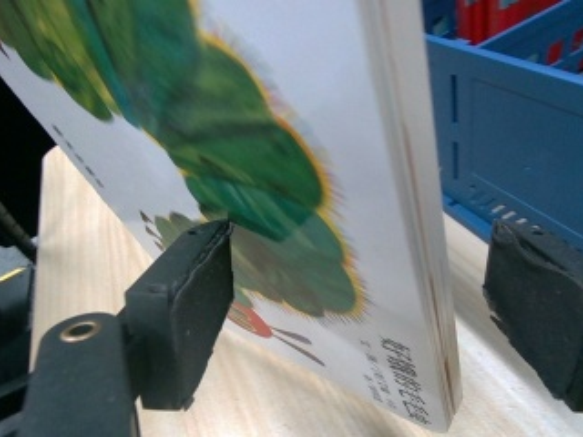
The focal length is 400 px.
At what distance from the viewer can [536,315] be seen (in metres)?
0.08

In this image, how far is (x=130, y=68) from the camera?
9.4 centimetres

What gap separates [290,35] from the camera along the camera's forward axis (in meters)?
0.06

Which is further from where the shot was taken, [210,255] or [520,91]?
[520,91]

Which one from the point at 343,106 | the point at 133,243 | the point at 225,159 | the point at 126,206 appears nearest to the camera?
the point at 343,106

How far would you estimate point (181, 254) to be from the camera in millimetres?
81

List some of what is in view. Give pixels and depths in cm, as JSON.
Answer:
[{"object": "rack", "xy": [556, 137], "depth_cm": 13.5}, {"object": "book", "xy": [303, 182], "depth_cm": 8.5}]

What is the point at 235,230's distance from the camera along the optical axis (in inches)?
4.80

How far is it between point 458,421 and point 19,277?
4.978ft

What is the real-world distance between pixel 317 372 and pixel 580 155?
0.435ft

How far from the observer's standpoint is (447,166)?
0.21m

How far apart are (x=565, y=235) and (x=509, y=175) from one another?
0.111 ft

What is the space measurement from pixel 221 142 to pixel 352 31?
0.158 feet

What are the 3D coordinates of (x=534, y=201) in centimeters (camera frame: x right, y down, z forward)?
(10.4, -0.7, 16.1)

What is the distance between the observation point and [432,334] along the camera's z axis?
9.5cm

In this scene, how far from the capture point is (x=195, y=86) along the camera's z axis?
0.09 meters

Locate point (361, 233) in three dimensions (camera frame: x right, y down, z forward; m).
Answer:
(0.015, 0.003, 0.085)

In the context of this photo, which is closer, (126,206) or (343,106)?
(343,106)
